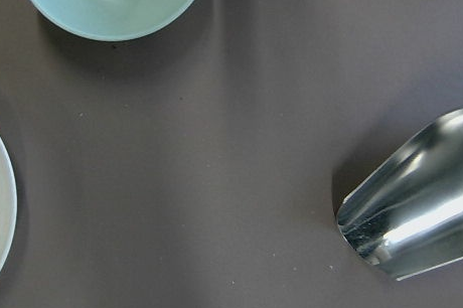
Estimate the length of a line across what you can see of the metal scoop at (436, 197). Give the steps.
True size ≈ 9.5 cm
Edges: (414, 136), (459, 259)
Size in pixels = √((459 − 414)² + (259 − 136)²) = 131 px
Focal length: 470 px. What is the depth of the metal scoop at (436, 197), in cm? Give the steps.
Depth = focal length × true size ÷ size in pixels = 470 × 9.5 ÷ 131 = 34.1 cm
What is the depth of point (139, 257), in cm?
35.7
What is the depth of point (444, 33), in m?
0.354
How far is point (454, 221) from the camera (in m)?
0.329
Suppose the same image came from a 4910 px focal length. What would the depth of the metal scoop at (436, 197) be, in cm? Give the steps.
Depth = focal length × true size ÷ size in pixels = 4910 × 9.5 ÷ 131 = 356.1 cm
